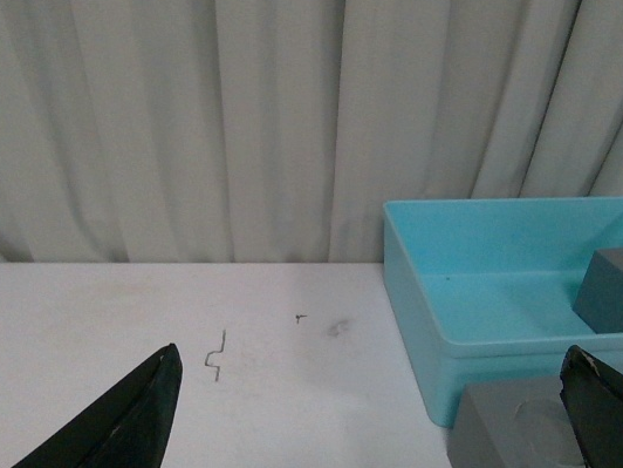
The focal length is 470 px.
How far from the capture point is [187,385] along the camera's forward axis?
0.426 meters

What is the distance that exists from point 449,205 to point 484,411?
0.276 meters

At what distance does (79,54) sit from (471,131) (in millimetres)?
412

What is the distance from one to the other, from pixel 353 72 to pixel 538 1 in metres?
0.179

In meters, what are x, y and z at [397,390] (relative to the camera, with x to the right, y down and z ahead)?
(0.079, 0.142, 0.420)

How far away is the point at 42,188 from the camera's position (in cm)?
53.1

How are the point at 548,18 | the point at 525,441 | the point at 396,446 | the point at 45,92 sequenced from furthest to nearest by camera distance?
1. the point at 45,92
2. the point at 548,18
3. the point at 396,446
4. the point at 525,441

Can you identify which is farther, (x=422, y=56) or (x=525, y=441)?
(x=422, y=56)

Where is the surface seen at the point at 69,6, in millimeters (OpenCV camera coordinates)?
(-223, -209, 439)

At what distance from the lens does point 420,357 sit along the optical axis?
0.399 metres

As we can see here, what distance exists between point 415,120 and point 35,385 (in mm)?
451

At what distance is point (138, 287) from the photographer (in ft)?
1.826

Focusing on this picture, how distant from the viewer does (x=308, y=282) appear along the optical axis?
56.7 centimetres

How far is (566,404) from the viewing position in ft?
0.318

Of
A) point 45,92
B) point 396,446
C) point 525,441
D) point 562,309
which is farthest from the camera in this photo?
point 562,309

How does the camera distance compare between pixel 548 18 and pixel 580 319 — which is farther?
pixel 580 319

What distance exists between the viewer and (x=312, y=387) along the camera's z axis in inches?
16.66

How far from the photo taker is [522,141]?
1.692 ft

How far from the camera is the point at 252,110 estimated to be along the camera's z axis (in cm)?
48.2

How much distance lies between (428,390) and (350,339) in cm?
11.1

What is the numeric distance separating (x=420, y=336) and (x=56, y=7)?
44.5 centimetres

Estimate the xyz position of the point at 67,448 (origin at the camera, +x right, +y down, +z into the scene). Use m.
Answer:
(-0.036, 0.032, 0.069)

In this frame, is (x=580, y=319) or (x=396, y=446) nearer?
(x=396, y=446)
